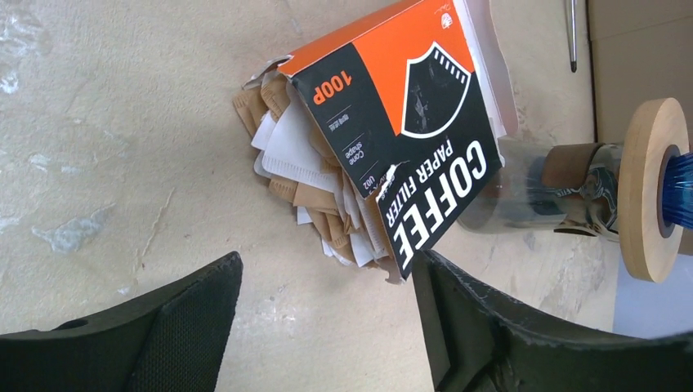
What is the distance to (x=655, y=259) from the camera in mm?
217

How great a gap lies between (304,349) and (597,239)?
1.763 feet

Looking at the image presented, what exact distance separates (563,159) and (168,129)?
0.846 ft

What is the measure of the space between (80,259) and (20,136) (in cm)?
5.6

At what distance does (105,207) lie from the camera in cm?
16.1

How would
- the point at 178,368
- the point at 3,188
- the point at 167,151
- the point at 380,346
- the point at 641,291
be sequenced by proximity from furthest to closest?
the point at 641,291 → the point at 380,346 → the point at 167,151 → the point at 3,188 → the point at 178,368

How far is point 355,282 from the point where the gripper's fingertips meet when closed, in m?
0.115

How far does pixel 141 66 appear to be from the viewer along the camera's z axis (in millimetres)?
166

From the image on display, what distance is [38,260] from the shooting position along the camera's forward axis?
0.484 ft

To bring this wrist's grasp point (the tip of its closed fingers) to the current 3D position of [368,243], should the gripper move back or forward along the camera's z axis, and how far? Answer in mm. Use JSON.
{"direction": "forward", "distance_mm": 67}

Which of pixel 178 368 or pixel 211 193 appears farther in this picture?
pixel 211 193

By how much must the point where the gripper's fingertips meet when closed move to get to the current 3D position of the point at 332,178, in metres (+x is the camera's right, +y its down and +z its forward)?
(-0.003, -0.036, 0.053)

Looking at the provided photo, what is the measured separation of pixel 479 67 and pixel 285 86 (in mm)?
142

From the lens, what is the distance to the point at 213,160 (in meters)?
0.189

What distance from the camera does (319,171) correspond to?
0.198 meters

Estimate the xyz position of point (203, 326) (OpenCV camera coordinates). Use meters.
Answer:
(-0.044, 0.038, 0.103)

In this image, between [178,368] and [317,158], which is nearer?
[178,368]

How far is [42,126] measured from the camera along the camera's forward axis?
0.477 ft

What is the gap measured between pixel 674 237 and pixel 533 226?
90 millimetres

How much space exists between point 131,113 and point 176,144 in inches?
0.93

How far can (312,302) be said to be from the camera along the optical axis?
0.234m

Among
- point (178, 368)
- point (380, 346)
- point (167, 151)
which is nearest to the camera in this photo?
point (178, 368)

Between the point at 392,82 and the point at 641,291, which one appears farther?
the point at 641,291

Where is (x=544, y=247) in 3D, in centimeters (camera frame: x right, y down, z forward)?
(24.4, 6.1, 44.2)

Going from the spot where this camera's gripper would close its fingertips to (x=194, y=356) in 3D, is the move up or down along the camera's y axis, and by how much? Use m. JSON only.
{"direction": "down", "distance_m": 0.020}

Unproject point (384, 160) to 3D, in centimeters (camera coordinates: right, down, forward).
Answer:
(1.8, -2.1, 19.0)

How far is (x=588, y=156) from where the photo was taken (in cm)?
24.2
